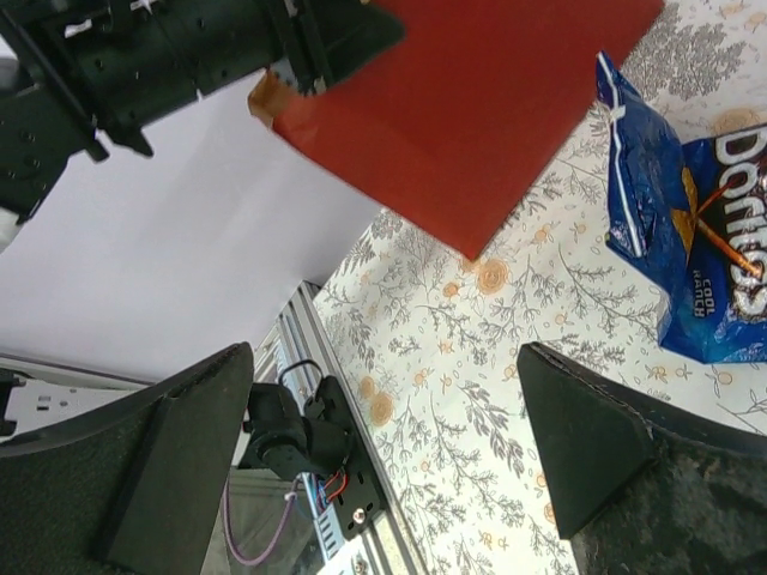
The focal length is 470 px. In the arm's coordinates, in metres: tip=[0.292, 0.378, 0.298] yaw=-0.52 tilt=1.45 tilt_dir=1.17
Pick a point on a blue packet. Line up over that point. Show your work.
Blue packet: at (686, 204)
Going straight down, the gripper lands at: (681, 464)
Offset right in the picture ≈ 0.067 m
Offset up in the picture ≈ 0.161 m
Picture right, in the arm's axes = (cos(yaw), sin(yaw)) = (cos(-0.52), sin(-0.52)) = (0.868, -0.497)
Picture up, in the arm's axes = (-sin(yaw), cos(yaw)) = (0.497, 0.868)
Move = offset right * picture right + offset up * picture up = 0.067 * (0.868, -0.497) + 0.161 * (0.497, 0.868) = (0.138, 0.106) m
New position = tip + move = (0.292, 0.378) + (0.138, 0.106) = (0.430, 0.484) m
Length of the move = sqrt(0.138^2 + 0.106^2) = 0.174 m
Lined up already (within 0.02 m)? 0.174 >= 0.02, so no
